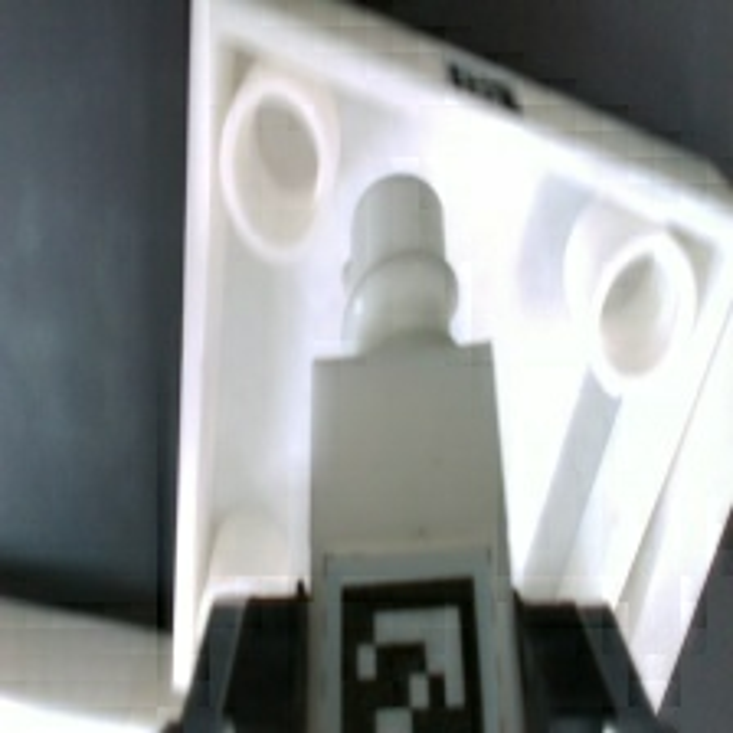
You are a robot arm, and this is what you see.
Question: Straight-line distance, pixel x=83, y=466 to pixel x=387, y=616, in inches? Format: JSON
Answer: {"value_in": 7.7}

Question: Going by depth from the camera, is pixel x=626, y=351 the nearer one relative to pixel x=63, y=557? Format: JSON
Answer: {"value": true}

Question: Taking depth into account, what's the distance between pixel x=256, y=319 and pixel x=63, y=557, in inches? Format: JSON
Answer: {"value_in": 4.8}

Question: Check if pixel x=387, y=616 is closer to camera than pixel x=256, y=319. Format: JSON
Answer: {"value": true}

Question: camera to pixel x=83, y=466 longer than camera to pixel x=184, y=214? Format: JSON
Answer: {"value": true}

Question: At what distance from the camera does pixel x=139, y=413 appear, in inches? Format: JSON
Answer: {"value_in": 8.4}

Question: Compute the norm of the vector from pixel x=184, y=214 to pixel x=139, y=413. Give it in inches. Format: JSON
Answer: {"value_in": 2.3}

